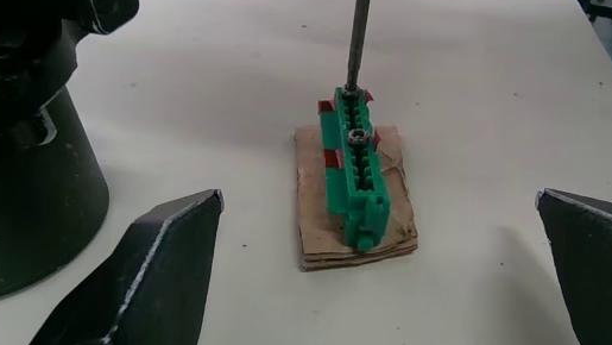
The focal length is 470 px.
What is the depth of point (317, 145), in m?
0.130
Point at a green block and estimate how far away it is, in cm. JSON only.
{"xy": [357, 188], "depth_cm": 10.3}
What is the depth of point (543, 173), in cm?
13.1
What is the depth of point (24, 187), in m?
0.087
